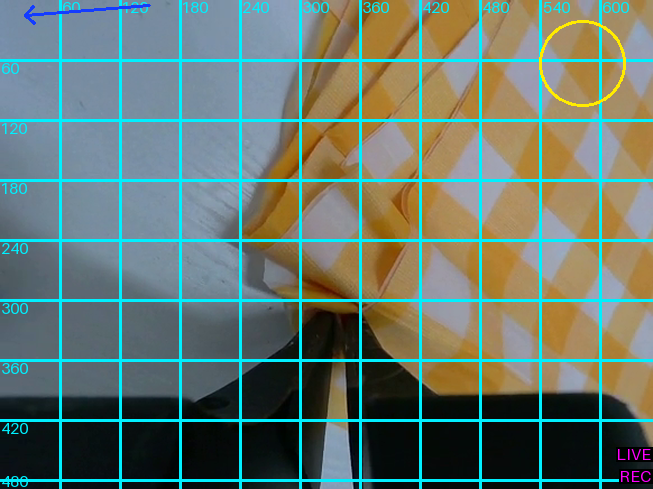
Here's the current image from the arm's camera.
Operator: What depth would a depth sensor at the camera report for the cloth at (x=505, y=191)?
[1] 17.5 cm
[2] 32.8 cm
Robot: 1
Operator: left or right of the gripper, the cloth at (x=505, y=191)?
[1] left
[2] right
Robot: 2
